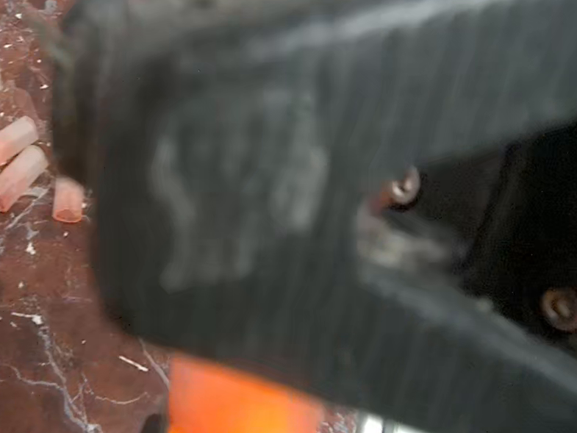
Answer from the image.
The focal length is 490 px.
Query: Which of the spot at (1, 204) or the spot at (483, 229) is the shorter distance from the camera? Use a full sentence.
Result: Of the two, the spot at (1, 204) and the spot at (483, 229), the one nearest the camera is the spot at (483, 229).
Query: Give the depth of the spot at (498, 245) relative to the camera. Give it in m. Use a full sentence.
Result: By my estimate, the spot at (498, 245) is 0.076 meters from the camera.
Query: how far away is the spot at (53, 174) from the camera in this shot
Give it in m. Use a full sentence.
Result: The depth at the spot at (53, 174) is 0.270 meters.
